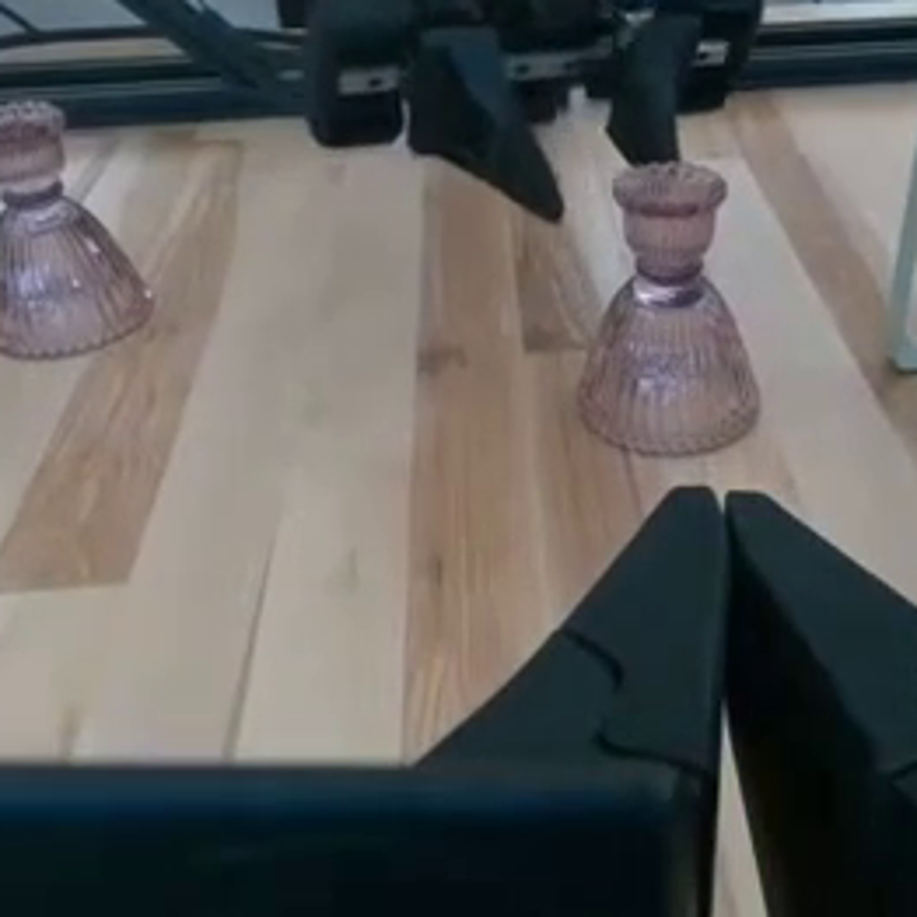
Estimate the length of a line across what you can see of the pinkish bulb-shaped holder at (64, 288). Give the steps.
Real span: about 9.9 cm
Edge pixels: (42, 107), (72, 353)
Span in pixels = sqrt((72 - 42)^2 + (353 - 107)^2) = 248 px
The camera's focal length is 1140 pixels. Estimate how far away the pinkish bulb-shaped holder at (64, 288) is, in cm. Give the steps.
Depth = focal length * real span / span in pixels = 1140 * 9.9 / 248 = 45.5 cm
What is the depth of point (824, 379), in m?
0.45
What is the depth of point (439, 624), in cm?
33.8
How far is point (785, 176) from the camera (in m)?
0.61
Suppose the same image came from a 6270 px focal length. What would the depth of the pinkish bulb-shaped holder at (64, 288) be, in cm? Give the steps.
Depth = focal length * real span / span in pixels = 6270 * 9.9 / 248 = 250.3 cm
